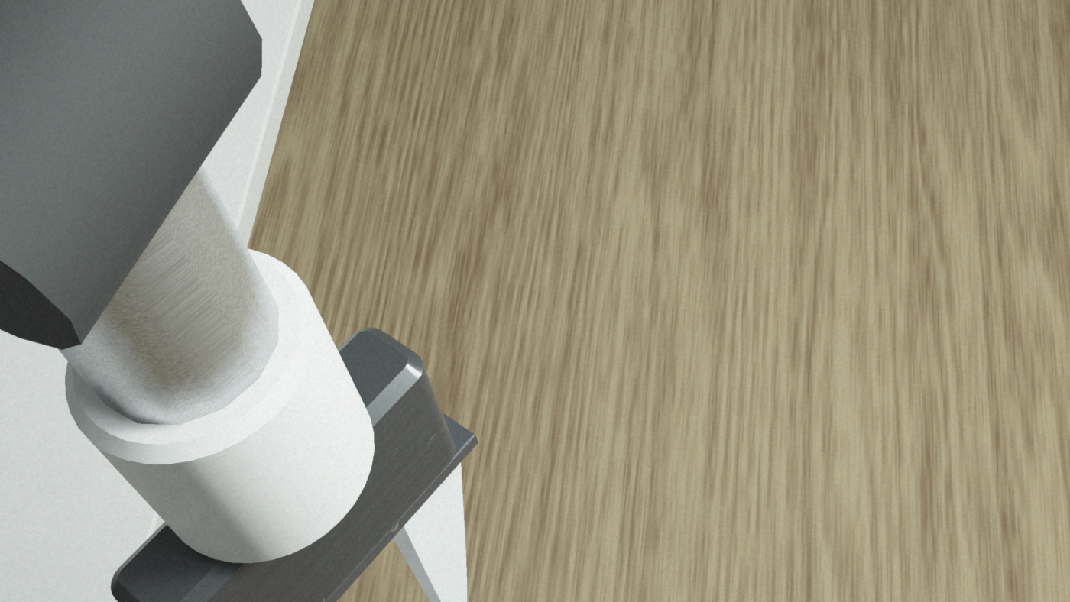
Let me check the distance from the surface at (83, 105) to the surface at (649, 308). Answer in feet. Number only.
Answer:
3.8
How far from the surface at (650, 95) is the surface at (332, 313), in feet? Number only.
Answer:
1.6
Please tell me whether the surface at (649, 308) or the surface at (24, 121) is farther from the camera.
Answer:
surface at (649, 308)
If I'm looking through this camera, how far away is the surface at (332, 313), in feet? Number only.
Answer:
4.3
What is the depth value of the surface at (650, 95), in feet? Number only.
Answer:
4.7
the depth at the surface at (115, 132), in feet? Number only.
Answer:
0.6
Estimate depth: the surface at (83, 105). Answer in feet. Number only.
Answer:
0.6
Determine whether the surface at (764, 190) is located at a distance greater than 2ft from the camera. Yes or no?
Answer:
Yes
